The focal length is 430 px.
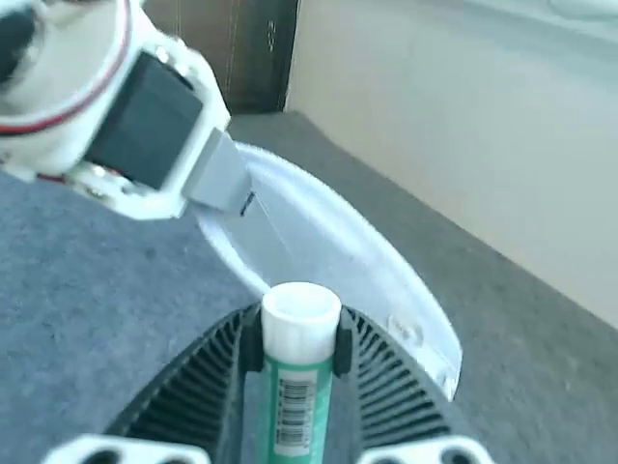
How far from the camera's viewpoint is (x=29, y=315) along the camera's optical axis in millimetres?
323

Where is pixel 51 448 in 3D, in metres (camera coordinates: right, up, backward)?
(-0.155, -0.124, -0.250)

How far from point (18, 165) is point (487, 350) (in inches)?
14.47

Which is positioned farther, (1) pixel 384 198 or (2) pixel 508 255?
(1) pixel 384 198

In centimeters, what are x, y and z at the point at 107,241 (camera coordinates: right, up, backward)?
(-19.8, -0.8, -40.8)

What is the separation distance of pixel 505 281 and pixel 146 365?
36.5cm

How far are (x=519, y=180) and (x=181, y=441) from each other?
1.595 ft

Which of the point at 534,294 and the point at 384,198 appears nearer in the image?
the point at 534,294

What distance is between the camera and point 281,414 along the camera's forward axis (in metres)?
0.121

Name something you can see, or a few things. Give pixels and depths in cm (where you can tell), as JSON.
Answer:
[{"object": "pouch", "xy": [333, 256]}, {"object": "glue stick", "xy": [297, 381], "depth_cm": 11.6}]

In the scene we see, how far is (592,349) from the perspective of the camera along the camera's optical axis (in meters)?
0.409

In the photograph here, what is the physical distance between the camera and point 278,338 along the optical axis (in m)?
0.113

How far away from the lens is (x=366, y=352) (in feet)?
0.346

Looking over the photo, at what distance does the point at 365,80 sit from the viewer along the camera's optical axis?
0.626 m

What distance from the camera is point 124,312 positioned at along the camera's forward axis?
0.341 m

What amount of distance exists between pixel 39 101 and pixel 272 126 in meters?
0.620

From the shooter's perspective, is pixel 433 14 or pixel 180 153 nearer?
pixel 180 153

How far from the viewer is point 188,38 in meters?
0.654
